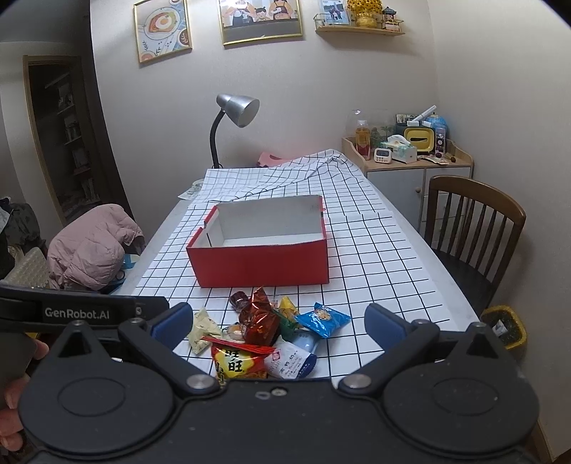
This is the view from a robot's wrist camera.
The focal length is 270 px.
- Find the depth of the spot at pixel (233, 225). Measure in mm. Number only.
= 715
- Find the depth of the spot at pixel (259, 330). Measure in mm. Number only.
= 375
- Find the depth of the spot at pixel (356, 165). Measure in mm. Number only.
= 1057
- Find the depth of the spot at pixel (124, 52). Measure in mm. Number only.
= 953
- Find the depth of the spot at pixel (318, 316). Measure in mm. Number only.
= 404
- Find the depth of the spot at pixel (266, 162). Measure in mm. Number only.
= 1282
